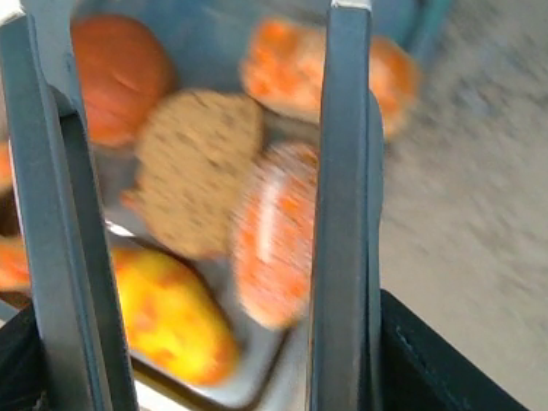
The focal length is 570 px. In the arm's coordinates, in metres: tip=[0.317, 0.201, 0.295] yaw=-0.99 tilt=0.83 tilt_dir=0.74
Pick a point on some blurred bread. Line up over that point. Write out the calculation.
Blurred bread: pixel (197, 169)
Where the gripper would land: (293, 322)
Error right in the picture ≈ -0.057 m
Error up in the picture ≈ 0.095 m
Picture right, in the arm's axes = (cos(yaw), sin(yaw)) = (cos(-0.99), sin(-0.99)) = (0.549, -0.836)
Picture up, in the arm's axes = (-sin(yaw), cos(yaw)) = (0.836, 0.549)
Move = error right × picture right + error up × picture up = -0.057 × (0.549, -0.836) + 0.095 × (0.836, 0.549) = (0.048, 0.100) m
Goal = tip + move = (0.317, 0.201) + (0.048, 0.100) = (0.365, 0.301) m
Distance to move = √(0.048² + 0.100²) = 0.111 m
Already lined up (within 0.02 m)? 0.111 ≥ 0.02, so no
